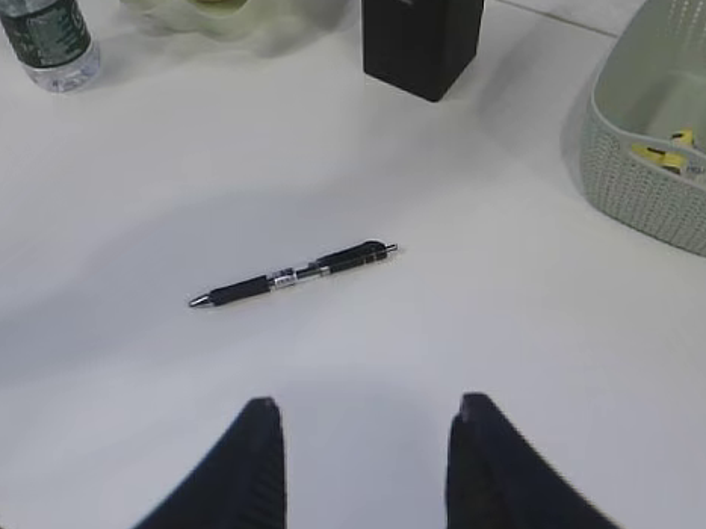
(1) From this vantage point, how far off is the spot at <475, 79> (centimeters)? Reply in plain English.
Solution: That's 62.6 centimetres.
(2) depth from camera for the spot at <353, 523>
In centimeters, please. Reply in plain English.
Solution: Around 42.1 centimetres.
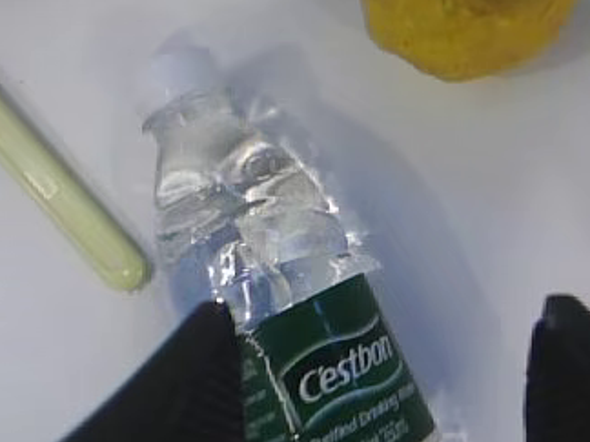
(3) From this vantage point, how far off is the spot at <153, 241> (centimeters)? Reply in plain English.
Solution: That's 34.2 centimetres.
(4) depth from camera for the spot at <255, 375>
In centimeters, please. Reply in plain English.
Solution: Around 27.4 centimetres.
